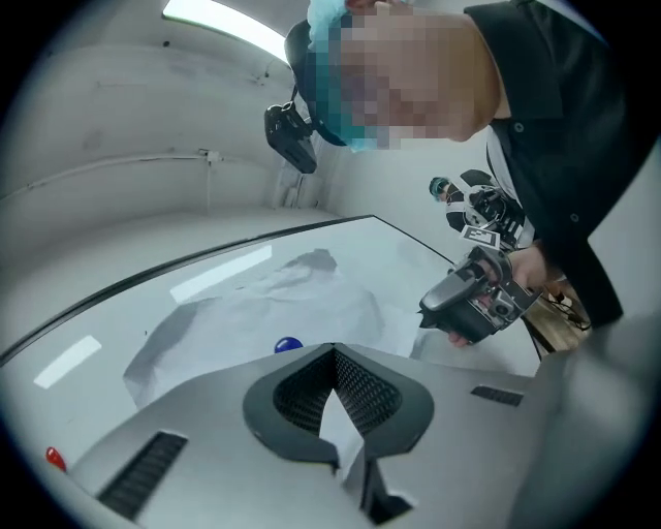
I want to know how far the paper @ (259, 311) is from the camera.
6.6 inches
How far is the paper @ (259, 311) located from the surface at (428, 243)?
87.1 inches
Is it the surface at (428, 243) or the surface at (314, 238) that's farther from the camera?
the surface at (428, 243)
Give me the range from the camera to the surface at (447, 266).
18.7 inches
